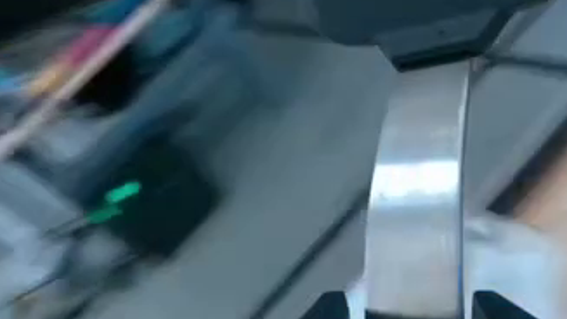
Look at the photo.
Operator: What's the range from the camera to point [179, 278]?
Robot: 274.8 cm
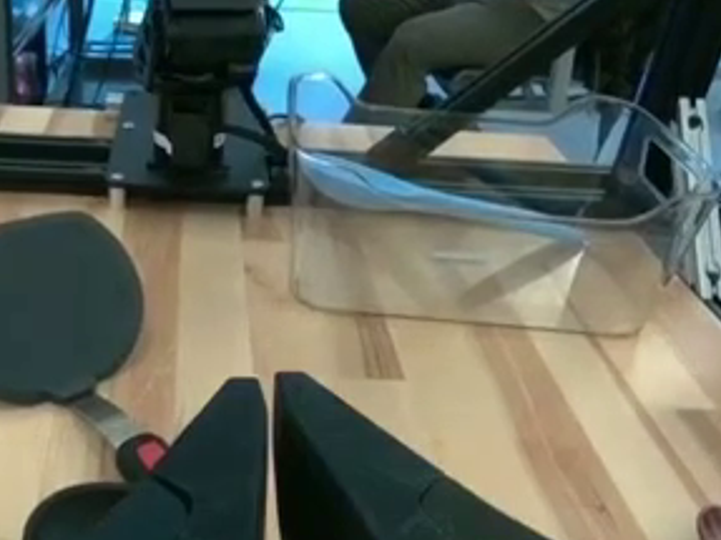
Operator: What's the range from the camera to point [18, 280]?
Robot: 42.3 cm
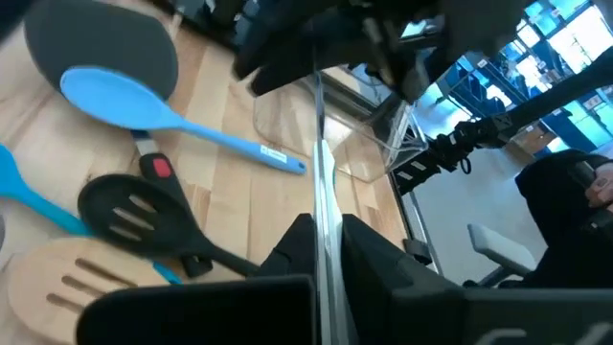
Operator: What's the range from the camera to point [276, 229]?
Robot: 34.3 cm
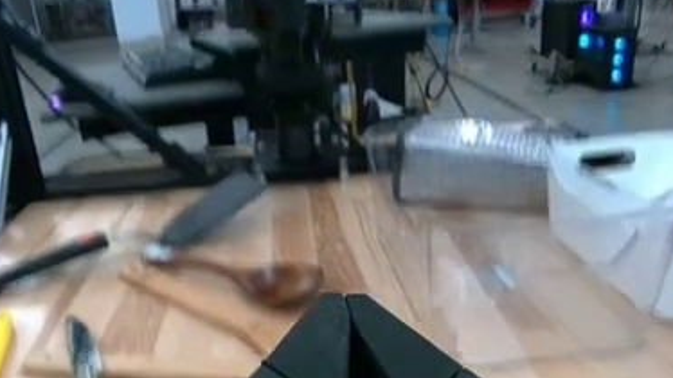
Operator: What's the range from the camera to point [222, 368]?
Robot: 38.6 cm
